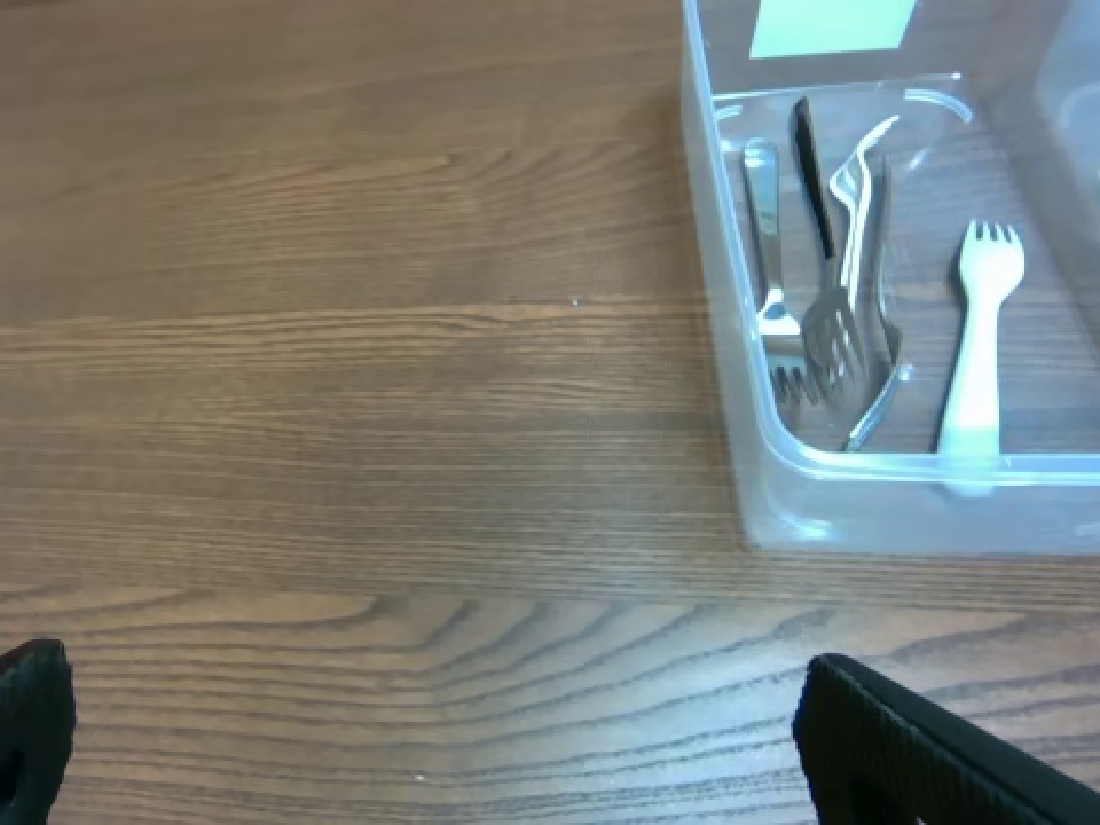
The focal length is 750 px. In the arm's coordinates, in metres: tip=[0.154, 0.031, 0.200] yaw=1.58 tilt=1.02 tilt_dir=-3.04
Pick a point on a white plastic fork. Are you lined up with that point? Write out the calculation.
White plastic fork: pixel (991, 266)
Going straight down, the gripper lands at: (520, 805)
Gap right in the picture ≈ 0.236 m
Gap up in the picture ≈ 0.224 m
Picture right, in the arm's axes = (cos(yaw), sin(yaw)) = (cos(1.58), sin(1.58)) = (-0.009, 1.000)
Picture up, in the arm's axes = (-sin(yaw), cos(yaw)) = (-1.000, -0.009)
Move = gap right * picture right + gap up * picture up = 0.236 * (-0.009, 1.000) + 0.224 * (-1.000, -0.009) = (-0.226, 0.234) m
New position = tip + move = (0.154, 0.031) + (-0.226, 0.234) = (-0.072, 0.265) m
Distance to move = sqrt((-0.226)^2 + 0.234^2) = 0.325 m
Lined up (within 0.02 m)? 0.325 >= 0.02, so no
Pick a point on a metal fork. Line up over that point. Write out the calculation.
Metal fork: pixel (782, 335)
Going straight down, the gripper lands at: (520, 805)
Gap right in the picture ≈ 0.136 m
Gap up in the picture ≈ 0.199 m
Picture right, in the arm's axes = (cos(yaw), sin(yaw)) = (cos(1.58), sin(1.58)) = (-0.009, 1.000)
Picture up, in the arm's axes = (-sin(yaw), cos(yaw)) = (-1.000, -0.009)
Move = gap right * picture right + gap up * picture up = 0.136 * (-0.009, 1.000) + 0.199 * (-1.000, -0.009) = (-0.200, 0.134) m
New position = tip + move = (0.154, 0.031) + (-0.200, 0.134) = (-0.046, 0.165) m
Distance to move = sqrt((-0.200)^2 + 0.134^2) = 0.241 m
Already lined up (within 0.02 m)? 0.241 >= 0.02, so no
